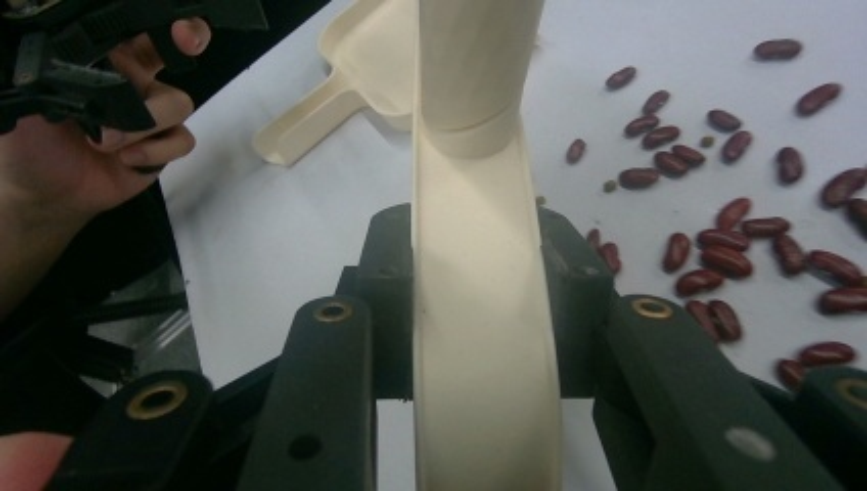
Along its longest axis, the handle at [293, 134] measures 8.2 cm.
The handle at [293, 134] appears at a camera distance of 30.3 cm.
